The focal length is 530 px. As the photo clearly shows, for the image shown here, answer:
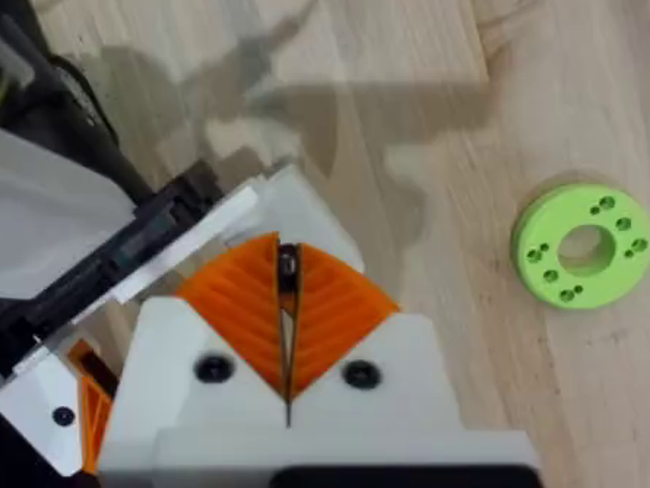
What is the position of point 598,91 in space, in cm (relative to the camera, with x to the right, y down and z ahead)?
(18.5, -10.5, 38.0)

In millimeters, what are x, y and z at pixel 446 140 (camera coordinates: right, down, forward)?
(85, -73, 386)

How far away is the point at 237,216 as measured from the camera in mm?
204

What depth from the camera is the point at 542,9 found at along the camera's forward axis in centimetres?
36.6

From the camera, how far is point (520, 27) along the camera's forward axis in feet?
1.209

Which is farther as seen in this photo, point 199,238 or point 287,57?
point 287,57

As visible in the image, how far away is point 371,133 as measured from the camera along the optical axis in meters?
0.383

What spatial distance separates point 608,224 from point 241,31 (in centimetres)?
28.3

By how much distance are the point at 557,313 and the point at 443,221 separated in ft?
0.367

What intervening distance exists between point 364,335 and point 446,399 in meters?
0.032

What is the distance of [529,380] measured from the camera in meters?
0.432

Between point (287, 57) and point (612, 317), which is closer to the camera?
point (287, 57)

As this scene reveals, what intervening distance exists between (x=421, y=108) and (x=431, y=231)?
89 millimetres

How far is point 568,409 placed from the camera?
17.25 inches

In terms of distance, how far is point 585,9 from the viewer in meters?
0.367

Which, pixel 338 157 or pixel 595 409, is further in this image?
pixel 595 409

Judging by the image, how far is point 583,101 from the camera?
0.382 metres

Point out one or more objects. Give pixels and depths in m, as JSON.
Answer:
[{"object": "green disc", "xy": [582, 247], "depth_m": 0.403}]
